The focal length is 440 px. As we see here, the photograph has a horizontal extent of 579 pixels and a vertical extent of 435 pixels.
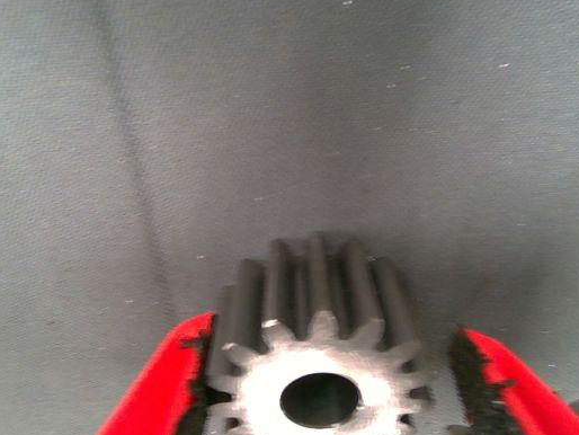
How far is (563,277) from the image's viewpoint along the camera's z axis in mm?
100

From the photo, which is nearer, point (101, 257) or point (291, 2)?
point (291, 2)

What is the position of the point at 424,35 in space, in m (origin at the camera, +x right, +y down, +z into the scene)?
(0.022, -0.030, 0.073)

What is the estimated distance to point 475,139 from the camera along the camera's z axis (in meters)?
0.083

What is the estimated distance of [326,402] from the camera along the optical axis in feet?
0.277

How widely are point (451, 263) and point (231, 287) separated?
49 mm

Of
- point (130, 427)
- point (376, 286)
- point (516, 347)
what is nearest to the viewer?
point (130, 427)

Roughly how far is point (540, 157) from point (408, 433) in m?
0.061

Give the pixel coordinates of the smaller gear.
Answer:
(321, 373)

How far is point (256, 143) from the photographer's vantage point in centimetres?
8.0

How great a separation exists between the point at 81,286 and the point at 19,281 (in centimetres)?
1.2

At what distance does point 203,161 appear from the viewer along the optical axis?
81 mm

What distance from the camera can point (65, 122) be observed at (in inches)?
2.98

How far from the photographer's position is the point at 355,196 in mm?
87

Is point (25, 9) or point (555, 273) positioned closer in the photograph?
point (25, 9)

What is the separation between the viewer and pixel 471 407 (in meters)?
0.082

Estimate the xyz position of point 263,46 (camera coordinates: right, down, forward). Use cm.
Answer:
(-0.4, -2.8, 7.2)
